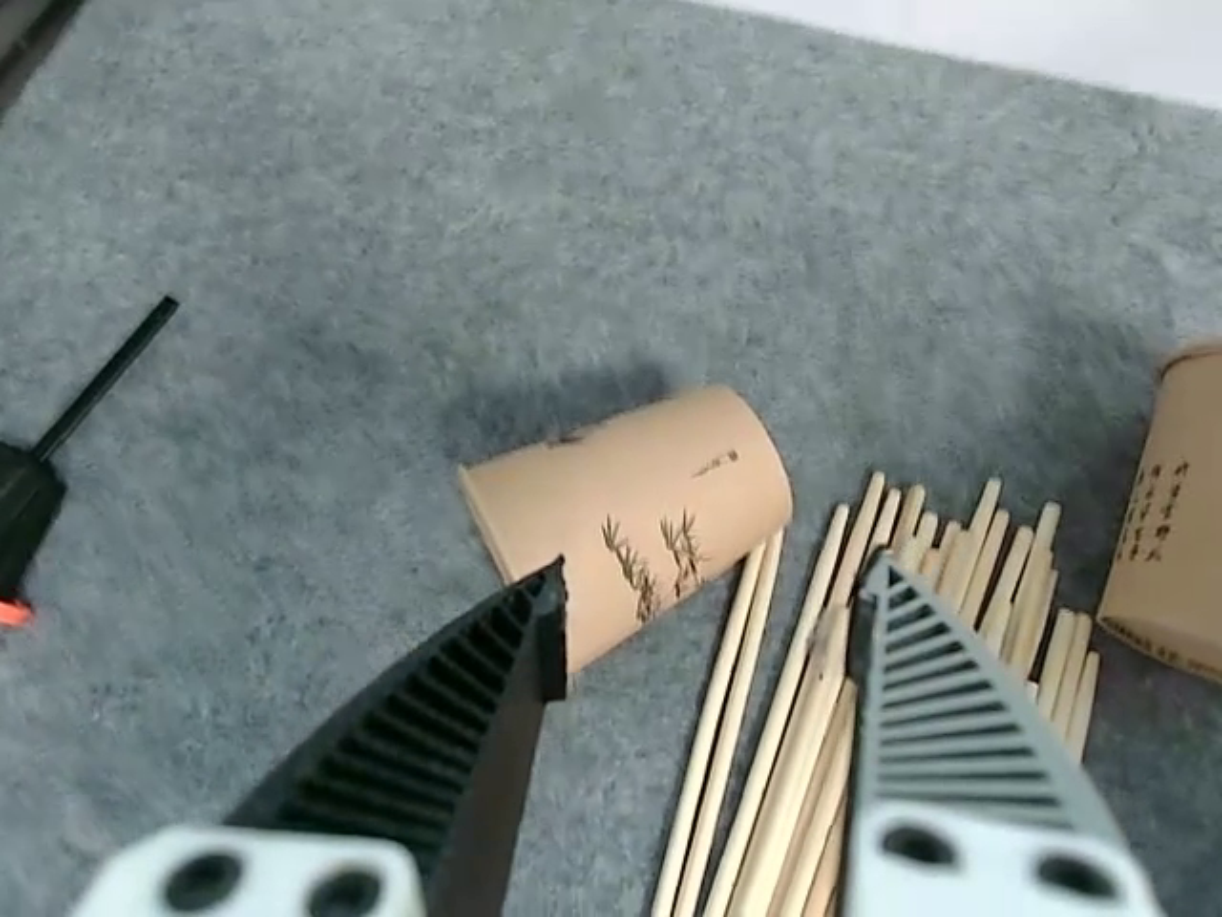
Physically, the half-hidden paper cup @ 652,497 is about 8.9 cm in length.
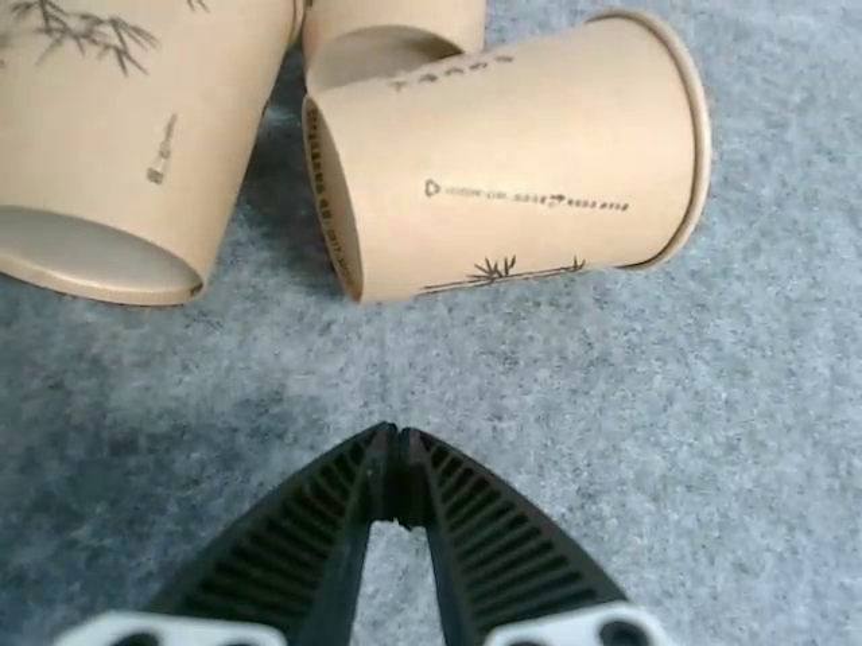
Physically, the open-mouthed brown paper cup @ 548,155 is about 10.9 cm in length.
